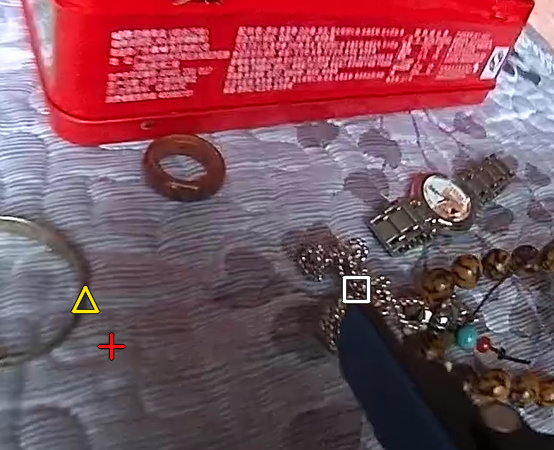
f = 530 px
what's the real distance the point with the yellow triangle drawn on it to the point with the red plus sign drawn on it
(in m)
They're about 0.017 meters apart.
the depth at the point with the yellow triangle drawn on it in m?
Approximately 0.146 meters.
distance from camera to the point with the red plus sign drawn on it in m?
I'd say 0.140 meters.
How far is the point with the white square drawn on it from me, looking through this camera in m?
Somewhere near 0.181 meters.
